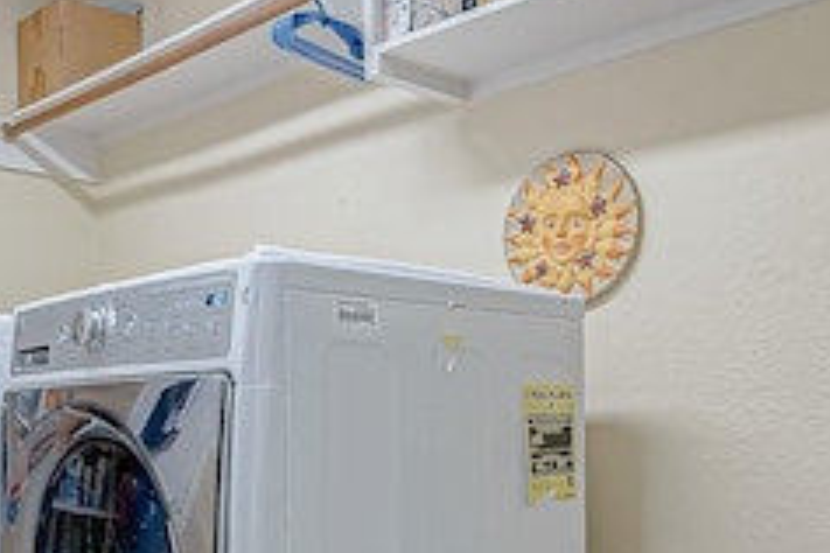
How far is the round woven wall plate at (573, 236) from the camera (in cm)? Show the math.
Edges: (586, 149), (586, 304)
Real size ~ 30.6 cm
Size in pixels = 304 - 149 = 155 px
Focal length ~ 1000 px
Distance from the camera = focal length * real size / size in pixels = 1000 * 30.6 / 155 = 197.4 cm
